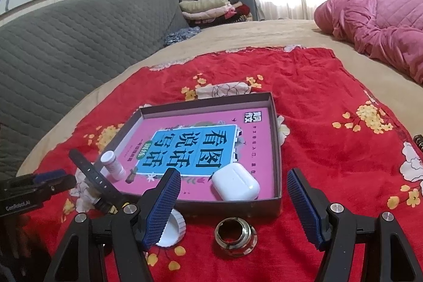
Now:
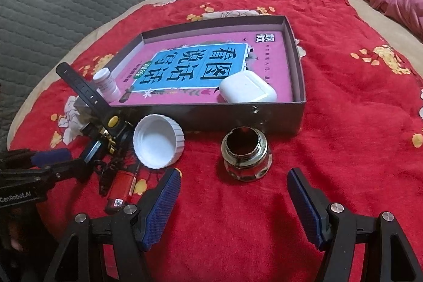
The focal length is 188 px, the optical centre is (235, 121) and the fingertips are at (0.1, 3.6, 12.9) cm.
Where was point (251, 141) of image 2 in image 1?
[237, 230]
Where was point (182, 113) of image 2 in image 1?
[182, 204]
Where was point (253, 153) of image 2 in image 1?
[239, 240]
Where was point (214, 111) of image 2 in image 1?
[208, 205]
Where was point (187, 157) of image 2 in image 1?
[188, 238]
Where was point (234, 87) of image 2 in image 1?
[223, 182]
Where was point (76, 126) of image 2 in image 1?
[88, 200]
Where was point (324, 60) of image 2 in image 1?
[307, 137]
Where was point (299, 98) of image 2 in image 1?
[278, 189]
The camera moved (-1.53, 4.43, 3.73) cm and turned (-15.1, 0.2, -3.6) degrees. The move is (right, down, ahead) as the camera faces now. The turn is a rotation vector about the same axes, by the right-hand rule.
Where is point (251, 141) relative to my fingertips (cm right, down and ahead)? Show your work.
Match in image 1: (237, 230)
Lens distortion: too large to triangulate
Depth ≈ 14.0 cm
Right of the camera = (x - centre x) * depth / focal length = (251 - 235) * 14.0 / 188 = 1.2 cm
Down from the camera = (y - centre y) * depth / focal length = (141 - 121) * 14.0 / 188 = 1.5 cm
Offset = (right, down, depth) - fingertips = (1.2, 1.5, 14.0) - (0.1, 3.6, 12.9) = (1.1, -2.1, 1.1) cm
Between the fingers? no
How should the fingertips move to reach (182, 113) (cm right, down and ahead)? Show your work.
Match in image 1: (182, 204)
Lens distortion: too large to triangulate
Depth ≈ 16.5 cm
Right of the camera = (x - centre x) * depth / focal length = (182 - 235) * 16.5 / 188 = -4.7 cm
Down from the camera = (y - centre y) * depth / focal length = (113 - 121) * 16.5 / 188 = -0.7 cm
Offset = (right, down, depth) - fingertips = (-4.7, -0.7, 16.5) - (0.1, 3.6, 12.9) = (-4.8, -4.3, 3.6) cm
Between the fingers? no
